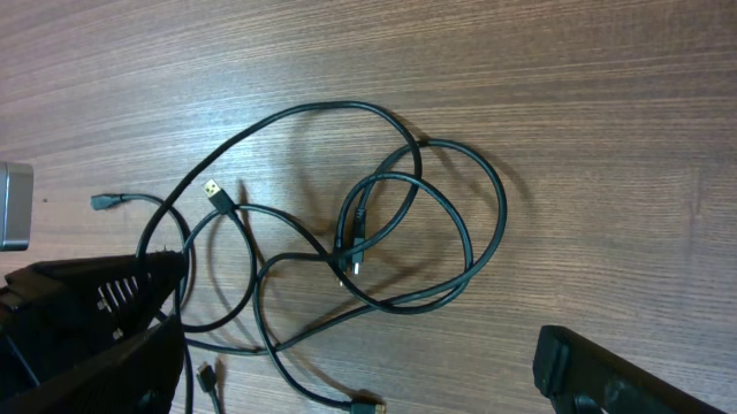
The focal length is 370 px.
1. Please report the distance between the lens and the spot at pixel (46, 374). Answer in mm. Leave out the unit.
169
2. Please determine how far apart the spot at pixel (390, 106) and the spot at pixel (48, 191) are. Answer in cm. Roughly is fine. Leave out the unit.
40
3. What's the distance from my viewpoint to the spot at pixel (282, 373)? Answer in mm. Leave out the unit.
331
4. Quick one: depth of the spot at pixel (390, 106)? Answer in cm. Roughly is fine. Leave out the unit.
29
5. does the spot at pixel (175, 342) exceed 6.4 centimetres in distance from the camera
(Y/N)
Y.
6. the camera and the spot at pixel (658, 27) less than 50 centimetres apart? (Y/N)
Y.
